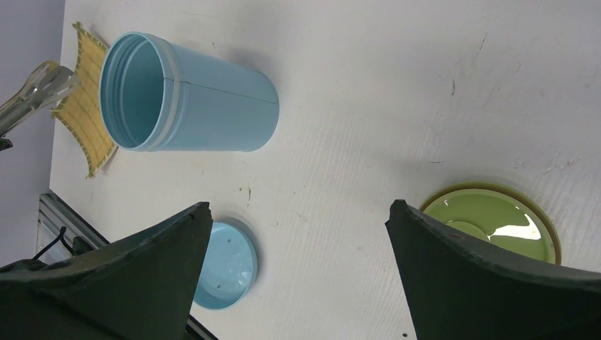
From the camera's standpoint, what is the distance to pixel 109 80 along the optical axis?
0.982 feet

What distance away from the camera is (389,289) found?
0.311m

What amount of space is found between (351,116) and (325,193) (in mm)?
90

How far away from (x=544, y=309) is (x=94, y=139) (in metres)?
0.718

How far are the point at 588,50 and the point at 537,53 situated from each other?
0.029m

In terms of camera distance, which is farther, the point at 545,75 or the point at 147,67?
the point at 147,67

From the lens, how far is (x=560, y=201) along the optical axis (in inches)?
9.28

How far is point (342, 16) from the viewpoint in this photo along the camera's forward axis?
1.067 ft

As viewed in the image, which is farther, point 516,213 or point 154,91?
point 154,91

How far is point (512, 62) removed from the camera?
249mm

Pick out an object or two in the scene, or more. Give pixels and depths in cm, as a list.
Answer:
- white table (369, 106): 31.4 cm
- cylinder (191, 99): 26.4 cm

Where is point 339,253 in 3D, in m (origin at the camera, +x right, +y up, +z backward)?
(0.043, -0.093, -0.339)

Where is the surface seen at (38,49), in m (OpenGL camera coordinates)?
(-0.579, 0.266, -0.676)

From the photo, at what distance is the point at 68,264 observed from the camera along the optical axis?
0.076 meters

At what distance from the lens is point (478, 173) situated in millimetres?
265

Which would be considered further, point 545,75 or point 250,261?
point 250,261

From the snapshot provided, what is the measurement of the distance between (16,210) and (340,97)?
2.918ft

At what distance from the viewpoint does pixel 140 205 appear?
54.4cm
